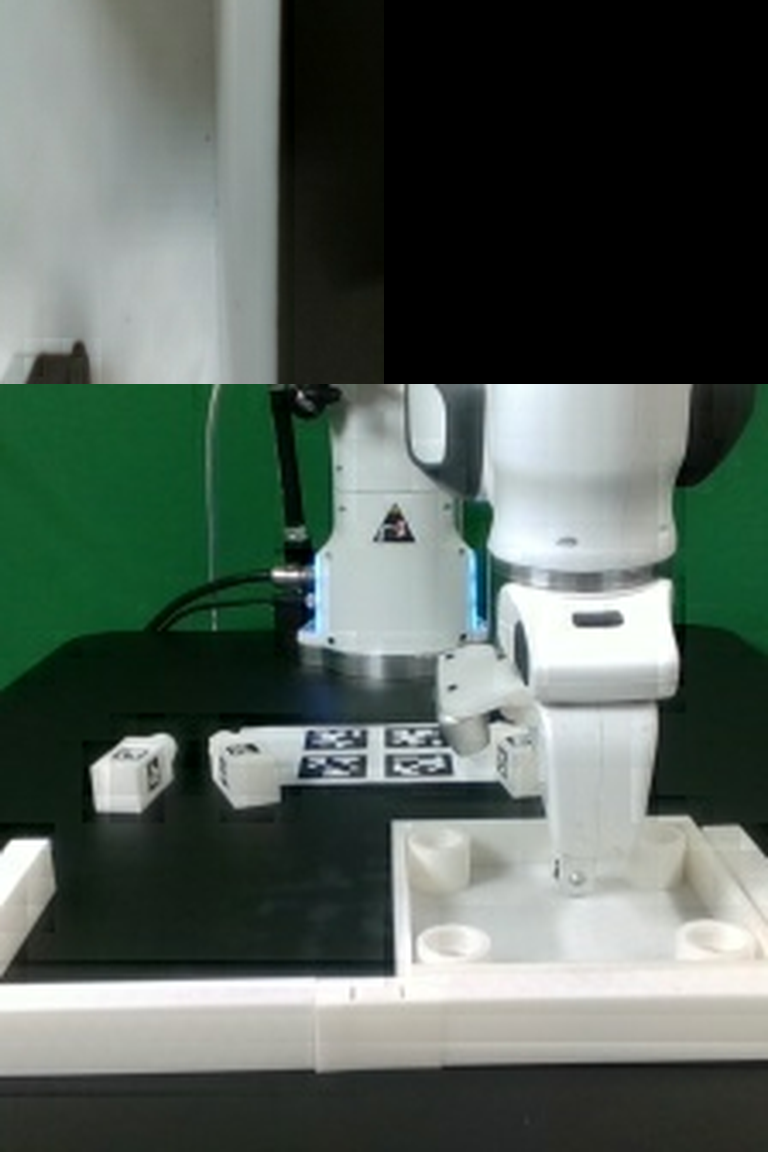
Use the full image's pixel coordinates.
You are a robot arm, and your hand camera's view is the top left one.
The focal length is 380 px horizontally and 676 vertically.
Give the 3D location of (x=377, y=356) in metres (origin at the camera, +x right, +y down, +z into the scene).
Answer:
(0.044, 0.022, 0.088)

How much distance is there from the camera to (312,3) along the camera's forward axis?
7.2cm

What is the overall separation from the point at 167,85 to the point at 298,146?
2.8 centimetres

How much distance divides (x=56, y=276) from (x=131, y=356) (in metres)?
0.020

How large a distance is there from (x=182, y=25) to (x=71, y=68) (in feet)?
0.074

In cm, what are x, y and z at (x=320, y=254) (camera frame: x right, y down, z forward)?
(2.8, 0.8, 8.2)

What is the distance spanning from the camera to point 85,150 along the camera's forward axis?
0.082 m

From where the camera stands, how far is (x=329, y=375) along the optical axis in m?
0.088

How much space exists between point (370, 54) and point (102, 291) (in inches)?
2.54

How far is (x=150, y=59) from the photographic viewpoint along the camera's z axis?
0.078 m

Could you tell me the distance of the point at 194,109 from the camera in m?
0.081

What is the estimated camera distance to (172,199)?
0.280 feet

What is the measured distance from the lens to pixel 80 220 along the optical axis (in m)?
0.085

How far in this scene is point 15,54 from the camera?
77mm

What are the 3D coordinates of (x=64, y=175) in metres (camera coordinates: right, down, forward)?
(-0.027, -0.002, 0.083)

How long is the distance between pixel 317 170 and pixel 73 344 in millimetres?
59

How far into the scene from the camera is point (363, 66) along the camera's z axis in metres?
0.075
